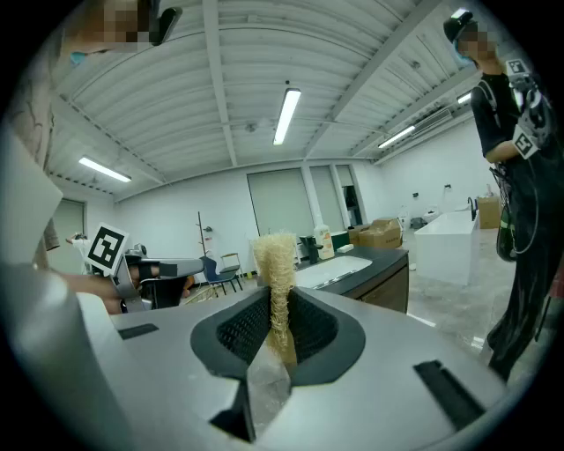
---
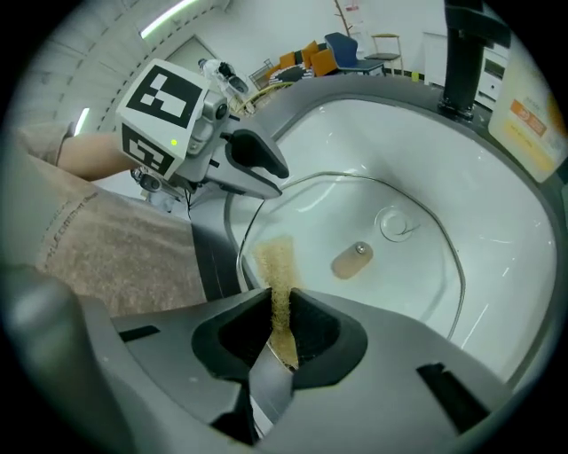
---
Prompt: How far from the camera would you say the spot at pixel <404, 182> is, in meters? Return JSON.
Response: {"answer_m": 0.20}

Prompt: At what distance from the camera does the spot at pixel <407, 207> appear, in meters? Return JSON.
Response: {"answer_m": 0.20}

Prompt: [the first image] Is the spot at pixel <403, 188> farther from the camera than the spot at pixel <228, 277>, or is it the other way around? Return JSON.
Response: {"answer": "spot at pixel <403, 188>"}

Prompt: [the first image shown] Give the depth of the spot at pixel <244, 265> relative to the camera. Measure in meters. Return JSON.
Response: {"answer_m": 3.26}

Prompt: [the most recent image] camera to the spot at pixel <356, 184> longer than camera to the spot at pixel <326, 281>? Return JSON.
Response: {"answer": true}

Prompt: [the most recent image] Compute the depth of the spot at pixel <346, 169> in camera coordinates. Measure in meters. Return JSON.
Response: {"answer_m": 0.25}

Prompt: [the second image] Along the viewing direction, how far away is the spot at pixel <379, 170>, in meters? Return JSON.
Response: {"answer_m": 0.23}

